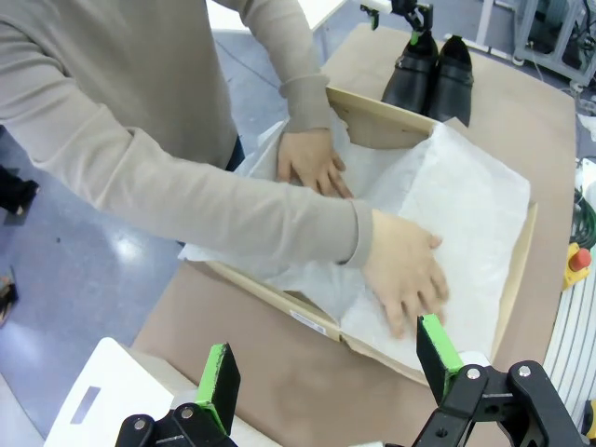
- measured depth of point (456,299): 38.9 centimeters.
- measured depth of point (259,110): 188.3 centimeters.
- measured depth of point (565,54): 154.0 centimeters.
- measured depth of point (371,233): 32.7 centimeters.
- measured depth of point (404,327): 35.4 centimeters.
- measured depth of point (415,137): 50.6 centimeters.
